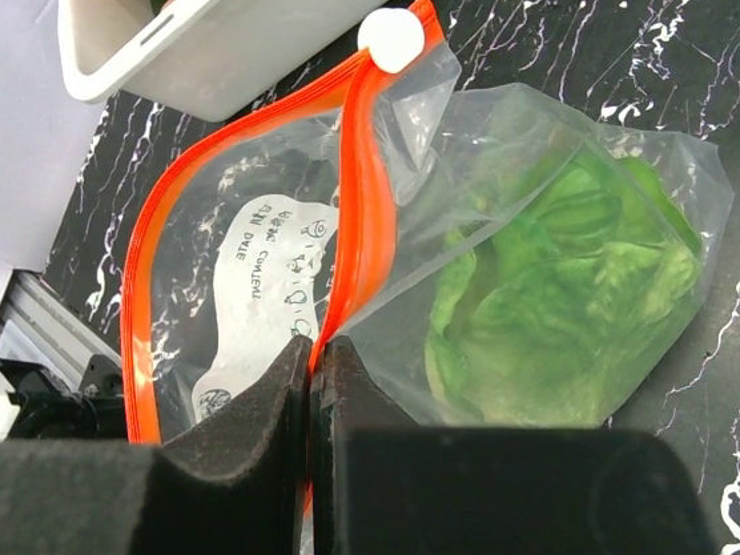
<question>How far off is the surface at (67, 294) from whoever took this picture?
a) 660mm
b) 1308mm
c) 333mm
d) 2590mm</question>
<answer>a</answer>
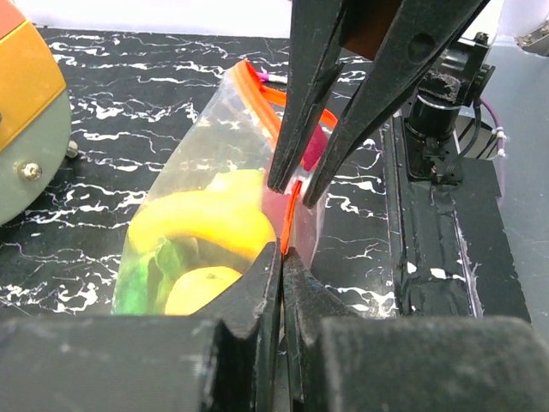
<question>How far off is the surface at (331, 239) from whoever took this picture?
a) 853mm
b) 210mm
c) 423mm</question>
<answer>c</answer>
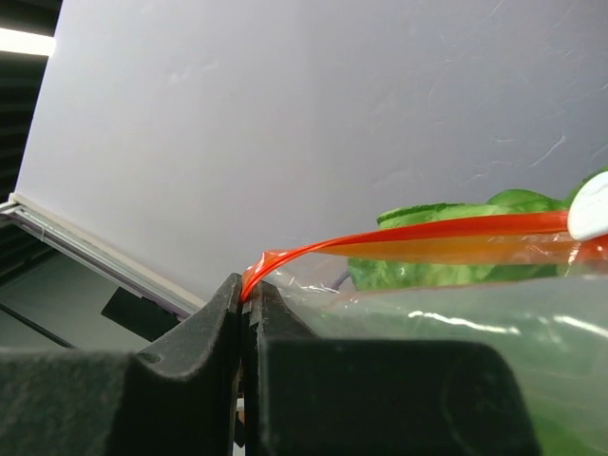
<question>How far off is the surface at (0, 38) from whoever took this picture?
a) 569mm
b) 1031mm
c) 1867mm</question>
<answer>c</answer>
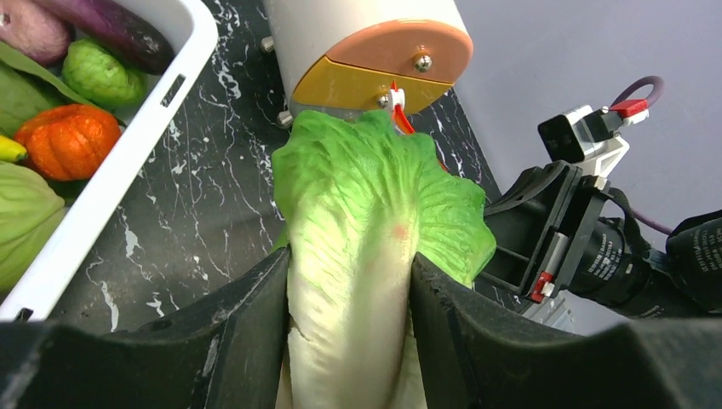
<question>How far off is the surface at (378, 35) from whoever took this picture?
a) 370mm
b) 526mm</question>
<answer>a</answer>
